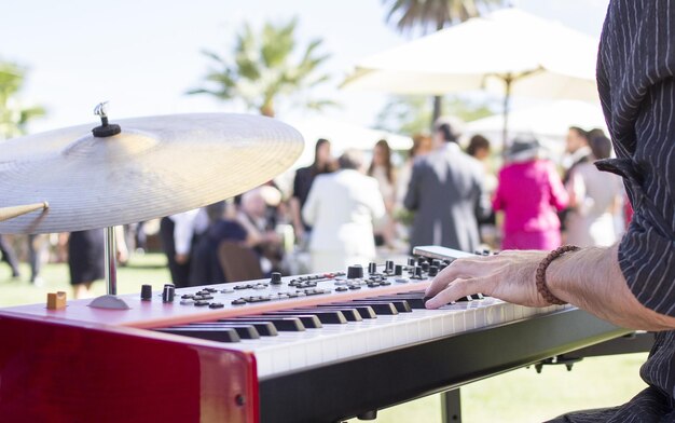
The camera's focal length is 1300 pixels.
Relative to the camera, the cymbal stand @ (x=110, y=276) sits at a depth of 300.1 centimeters.
